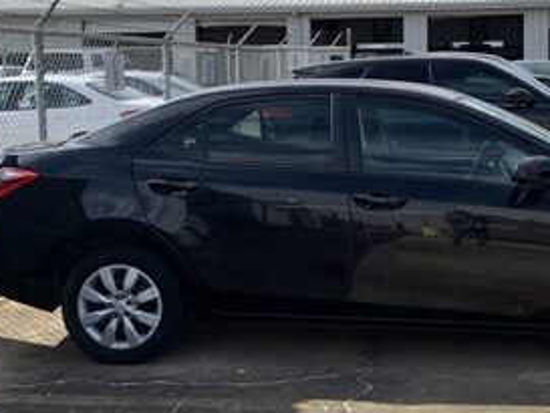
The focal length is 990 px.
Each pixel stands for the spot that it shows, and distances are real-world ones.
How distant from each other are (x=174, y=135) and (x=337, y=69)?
5684mm

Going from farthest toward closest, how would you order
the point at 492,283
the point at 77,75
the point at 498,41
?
the point at 498,41, the point at 77,75, the point at 492,283

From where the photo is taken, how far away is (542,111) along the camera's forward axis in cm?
1024

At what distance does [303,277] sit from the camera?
5.40 meters

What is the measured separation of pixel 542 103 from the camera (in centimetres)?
1031

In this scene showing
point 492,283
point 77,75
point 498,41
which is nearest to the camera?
point 492,283

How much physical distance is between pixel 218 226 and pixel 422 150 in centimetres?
118

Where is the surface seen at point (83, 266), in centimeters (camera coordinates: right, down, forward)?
(-105, 33, 568)

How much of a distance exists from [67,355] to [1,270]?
2.10 feet

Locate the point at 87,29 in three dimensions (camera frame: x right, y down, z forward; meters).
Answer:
(-6.17, -5.90, 33.73)

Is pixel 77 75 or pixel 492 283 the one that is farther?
pixel 77 75

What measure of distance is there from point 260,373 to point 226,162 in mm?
1177

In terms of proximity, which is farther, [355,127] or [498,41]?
[498,41]

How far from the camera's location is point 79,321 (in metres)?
5.73

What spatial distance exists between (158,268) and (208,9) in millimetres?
27107

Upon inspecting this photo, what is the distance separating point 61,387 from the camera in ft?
18.0

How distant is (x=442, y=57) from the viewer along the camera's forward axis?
11136mm

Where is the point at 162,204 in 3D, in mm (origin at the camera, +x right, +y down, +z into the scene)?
(-609, -13, 5534)

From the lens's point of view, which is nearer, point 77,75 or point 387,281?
point 387,281

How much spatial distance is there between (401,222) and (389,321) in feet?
1.86

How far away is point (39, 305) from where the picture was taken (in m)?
5.86

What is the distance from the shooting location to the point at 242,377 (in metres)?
5.46

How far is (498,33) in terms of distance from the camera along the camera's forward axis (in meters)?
34.1
